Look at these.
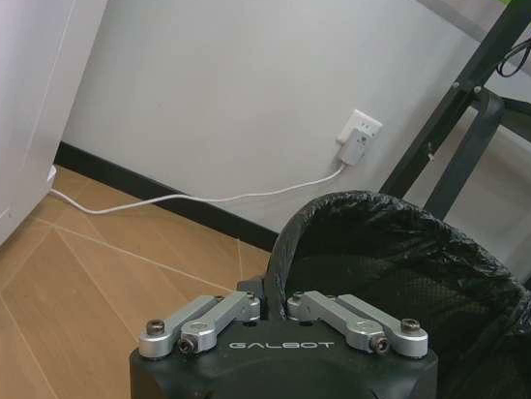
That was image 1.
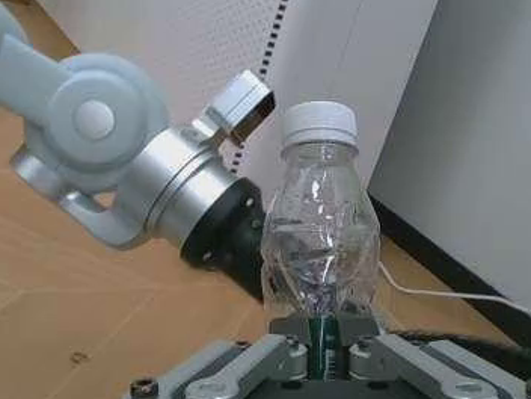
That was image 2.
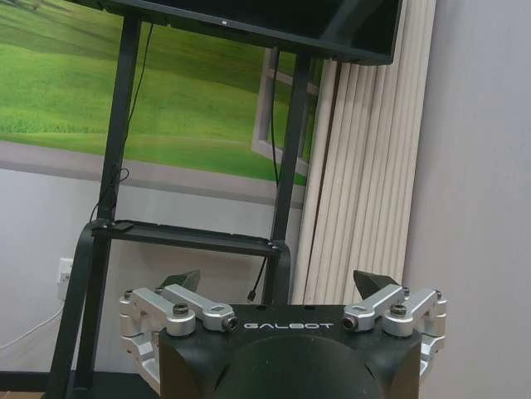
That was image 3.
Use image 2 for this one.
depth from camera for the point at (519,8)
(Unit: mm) 1130 millimetres
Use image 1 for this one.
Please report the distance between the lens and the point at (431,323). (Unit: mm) 292 millimetres
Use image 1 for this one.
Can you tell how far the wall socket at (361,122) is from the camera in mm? 926 millimetres
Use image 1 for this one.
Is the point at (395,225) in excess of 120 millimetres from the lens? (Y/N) Y
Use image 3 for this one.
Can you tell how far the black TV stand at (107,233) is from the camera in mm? 782 millimetres
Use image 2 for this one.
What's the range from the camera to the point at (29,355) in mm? 724 millimetres
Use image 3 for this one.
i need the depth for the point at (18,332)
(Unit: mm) 1021 millimetres
